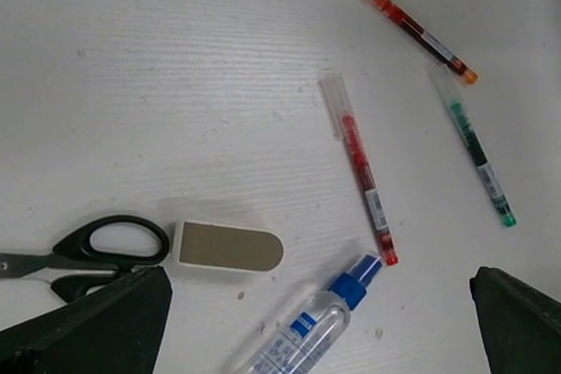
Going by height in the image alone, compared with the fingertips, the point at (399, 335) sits lower.
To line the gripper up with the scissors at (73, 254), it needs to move 0.145 m left.
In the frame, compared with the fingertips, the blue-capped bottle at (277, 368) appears lower.
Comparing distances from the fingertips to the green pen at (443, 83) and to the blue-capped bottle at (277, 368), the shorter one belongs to the blue-capped bottle.
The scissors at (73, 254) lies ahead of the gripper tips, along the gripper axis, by 0.086 m.
